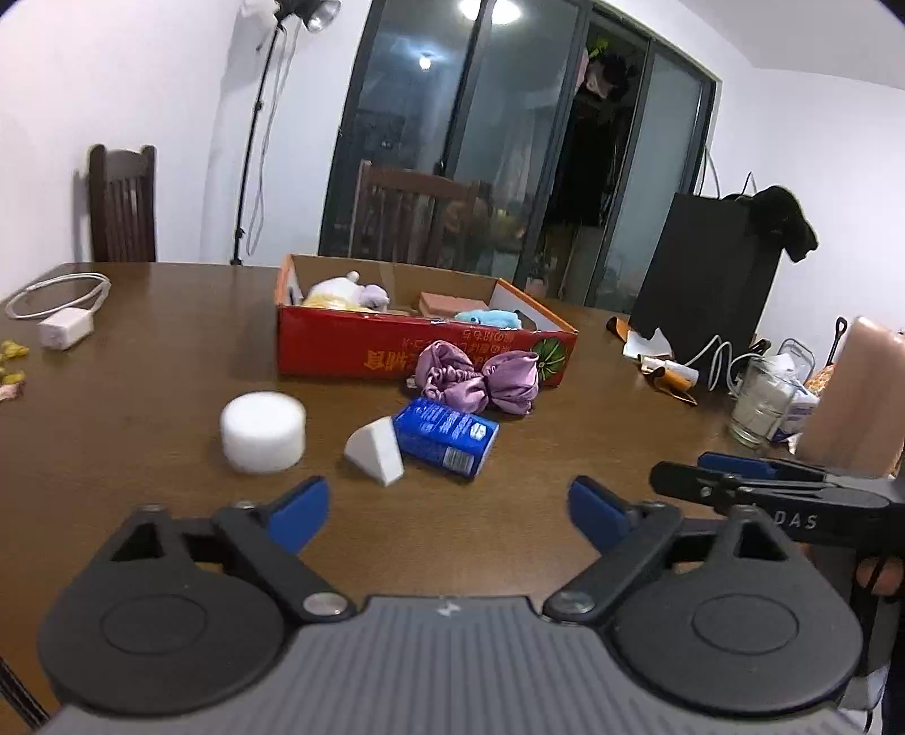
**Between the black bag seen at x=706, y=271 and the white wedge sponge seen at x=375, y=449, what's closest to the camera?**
the white wedge sponge

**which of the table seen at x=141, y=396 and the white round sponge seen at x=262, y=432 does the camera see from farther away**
the table

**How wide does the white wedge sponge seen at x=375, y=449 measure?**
3.7 cm

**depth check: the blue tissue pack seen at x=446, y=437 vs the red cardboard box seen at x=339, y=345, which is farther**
the red cardboard box

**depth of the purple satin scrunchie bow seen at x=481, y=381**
38.8 cm

